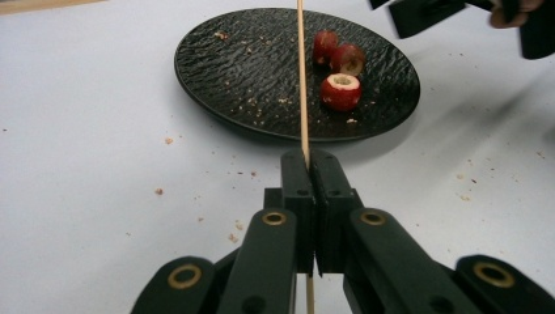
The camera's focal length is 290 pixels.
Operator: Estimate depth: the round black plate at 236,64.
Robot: 9.9 in
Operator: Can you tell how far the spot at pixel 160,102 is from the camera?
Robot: 8.8 in
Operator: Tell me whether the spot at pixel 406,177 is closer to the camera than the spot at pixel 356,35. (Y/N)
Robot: Y
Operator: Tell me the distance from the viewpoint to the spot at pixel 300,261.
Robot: 3.1 in
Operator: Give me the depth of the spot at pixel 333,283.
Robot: 5.6 in
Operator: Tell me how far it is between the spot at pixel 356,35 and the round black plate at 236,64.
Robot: 5.3 in
